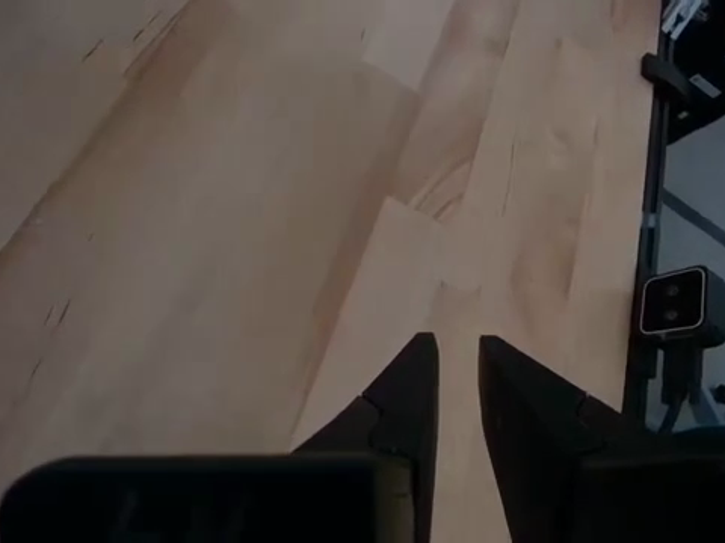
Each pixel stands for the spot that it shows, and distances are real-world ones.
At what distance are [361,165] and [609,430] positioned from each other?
0.796 ft

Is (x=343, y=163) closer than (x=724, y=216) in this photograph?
Yes

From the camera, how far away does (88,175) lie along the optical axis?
0.760 ft

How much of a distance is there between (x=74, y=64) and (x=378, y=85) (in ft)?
0.523

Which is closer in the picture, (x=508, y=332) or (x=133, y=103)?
(x=133, y=103)

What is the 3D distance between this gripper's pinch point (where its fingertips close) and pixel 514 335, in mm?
196

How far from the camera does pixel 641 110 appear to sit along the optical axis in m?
0.408

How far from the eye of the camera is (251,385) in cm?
23.0

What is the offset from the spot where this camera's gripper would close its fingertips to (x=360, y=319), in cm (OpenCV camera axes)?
(-2.2, 0.5, 15.0)

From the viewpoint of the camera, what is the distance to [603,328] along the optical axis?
31.8 cm

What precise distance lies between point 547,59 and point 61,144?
1.106ft

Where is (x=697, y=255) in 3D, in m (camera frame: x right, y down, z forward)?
(1.299, -0.062, 1.766)

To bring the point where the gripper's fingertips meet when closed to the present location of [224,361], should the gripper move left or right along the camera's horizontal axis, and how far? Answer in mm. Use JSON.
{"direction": "left", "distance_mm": 83}

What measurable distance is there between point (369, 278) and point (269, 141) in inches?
3.59

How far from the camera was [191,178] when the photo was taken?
248 millimetres

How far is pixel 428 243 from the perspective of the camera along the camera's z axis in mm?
286

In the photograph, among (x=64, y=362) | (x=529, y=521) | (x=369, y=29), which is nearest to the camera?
(x=529, y=521)

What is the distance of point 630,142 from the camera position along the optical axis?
1.271ft

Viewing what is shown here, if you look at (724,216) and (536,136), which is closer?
(536,136)

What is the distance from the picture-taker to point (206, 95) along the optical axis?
0.263m

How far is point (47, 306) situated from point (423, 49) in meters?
0.266

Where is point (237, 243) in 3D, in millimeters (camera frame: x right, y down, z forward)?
(-60, -14, 247)

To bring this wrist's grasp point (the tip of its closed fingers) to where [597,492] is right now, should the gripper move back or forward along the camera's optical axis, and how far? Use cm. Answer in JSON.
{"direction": "back", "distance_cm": 6.0}

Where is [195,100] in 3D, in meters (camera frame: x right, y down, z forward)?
(-0.085, -0.088, 0.261)

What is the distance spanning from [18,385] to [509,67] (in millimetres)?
350

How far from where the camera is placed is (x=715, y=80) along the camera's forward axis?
1.890 feet

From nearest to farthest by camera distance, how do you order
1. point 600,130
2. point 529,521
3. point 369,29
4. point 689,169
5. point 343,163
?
point 529,521
point 343,163
point 369,29
point 600,130
point 689,169
